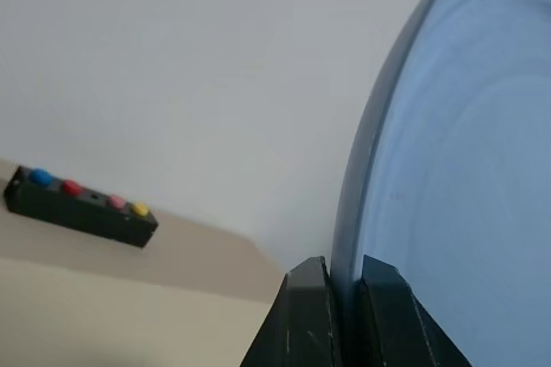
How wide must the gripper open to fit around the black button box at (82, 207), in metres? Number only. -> 0.047
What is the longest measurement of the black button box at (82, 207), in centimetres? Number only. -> 17.0
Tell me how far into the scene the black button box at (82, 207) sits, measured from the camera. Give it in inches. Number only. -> 20.4
